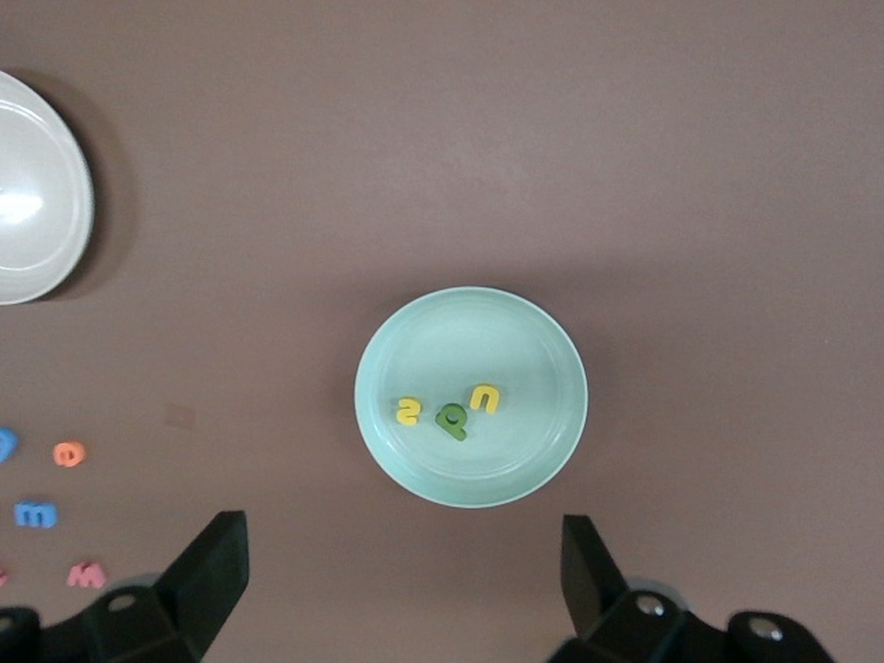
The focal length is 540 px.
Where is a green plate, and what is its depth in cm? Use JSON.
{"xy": [459, 339], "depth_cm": 46.9}
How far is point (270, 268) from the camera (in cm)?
47.2
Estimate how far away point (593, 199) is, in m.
0.440
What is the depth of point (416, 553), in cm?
52.0
